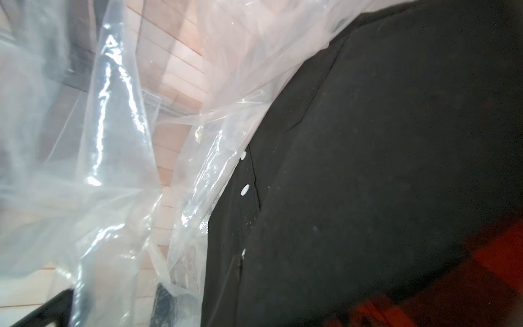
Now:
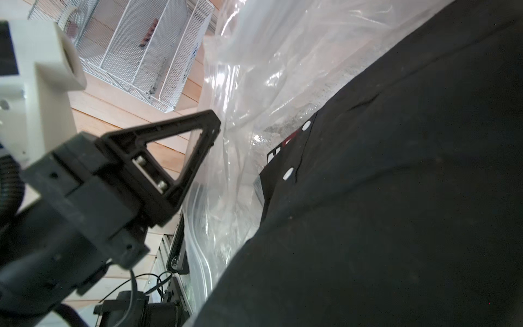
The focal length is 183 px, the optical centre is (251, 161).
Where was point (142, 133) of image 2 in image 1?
moved
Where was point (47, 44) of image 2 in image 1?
moved
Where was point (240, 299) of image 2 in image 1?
on the gripper
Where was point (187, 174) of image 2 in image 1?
moved
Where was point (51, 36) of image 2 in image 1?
moved
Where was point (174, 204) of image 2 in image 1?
moved
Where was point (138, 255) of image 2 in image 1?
moved
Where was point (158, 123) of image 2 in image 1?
moved
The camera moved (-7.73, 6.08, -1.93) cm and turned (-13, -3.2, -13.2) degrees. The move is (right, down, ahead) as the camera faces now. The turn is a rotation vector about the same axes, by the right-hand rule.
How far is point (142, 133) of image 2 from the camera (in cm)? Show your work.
In image 1: it moved, so can't triangulate
Depth ≈ 12.4 cm
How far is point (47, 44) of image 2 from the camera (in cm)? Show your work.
In image 1: it moved, so can't triangulate
Depth ≈ 10.2 cm
